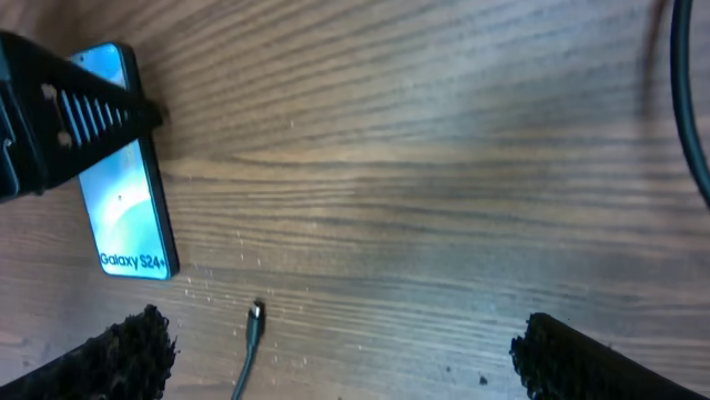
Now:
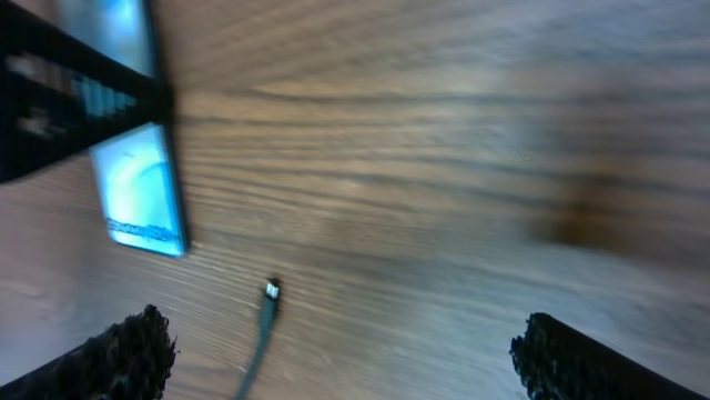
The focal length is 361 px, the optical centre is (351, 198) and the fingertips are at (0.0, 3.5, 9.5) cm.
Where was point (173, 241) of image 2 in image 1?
[161, 267]
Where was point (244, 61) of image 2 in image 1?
[224, 135]
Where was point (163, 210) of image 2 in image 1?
[152, 239]
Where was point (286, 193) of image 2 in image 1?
[263, 234]
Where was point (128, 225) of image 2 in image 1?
[118, 257]
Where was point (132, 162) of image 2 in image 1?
[123, 203]
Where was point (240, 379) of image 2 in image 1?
[231, 390]
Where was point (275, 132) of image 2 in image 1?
[252, 188]
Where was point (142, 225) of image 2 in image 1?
[132, 256]
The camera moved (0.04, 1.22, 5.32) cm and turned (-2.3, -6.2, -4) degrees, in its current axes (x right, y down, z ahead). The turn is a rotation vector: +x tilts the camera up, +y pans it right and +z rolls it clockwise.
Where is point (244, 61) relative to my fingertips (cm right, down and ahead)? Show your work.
Same point in image 1: (224, 135)
Lens distortion: small
Corrected for the turn = (224, 135) rotated by (2.3, 6.2, 4) degrees = (271, 115)
Shift in y = 115 - 61 = 54 px
Pixels from centre = 115 - 198 = -83 px
Depth = (focal length · move down - pixels from centre · move ahead) / shift = (361 · 1.22 - (-83) · 5.32) / 54 = (440.42 - (-441.56)) / 54 = 881.98 / 54 = 16.3 cm
Right of the camera = (x - centre x) · depth / focal length = (244 - 351) · 16.3 / 361 = -4.8 cm
Down from the camera = (y - centre y) · depth / focal length = (61 - 198) · 16.3 / 361 = -6.2 cm
Offset = (right, down, depth) - fingertips = (-4.8, -6.2, 16.3) - (0.0, 3.5, 9.5) = (-4.8, -9.7, 6.8) cm
Between the fingers? no
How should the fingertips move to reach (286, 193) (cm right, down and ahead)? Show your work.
Same point in image 1: (263, 234)
Lens distortion: small
Corrected for the turn = (263, 234) rotated by (2.3, 6.2, 4) degrees = (302, 214)
Shift in y = 214 - 193 = 21 px
Pixels from centre = 214 - 198 = 16 px
Depth = (focal length · move down - pixels from centre · move ahead) / shift = (361 · 1.22 - 16 · 5.32) / 21 = (440.42 - 85.12) / 21 = 355.3 / 21 = 16.9 cm
Right of the camera = (x - centre x) · depth / focal length = (286 - 351) · 16.9 / 361 = -3.0 cm
Down from the camera = (y - centre y) · depth / focal length = (193 - 198) · 16.9 / 361 = -0.2 cm
Offset = (right, down, depth) - fingertips = (-3.0, -0.2, 16.9) - (0.0, 3.5, 9.5) = (-3.0, -3.7, 7.4) cm
Between the fingers? no
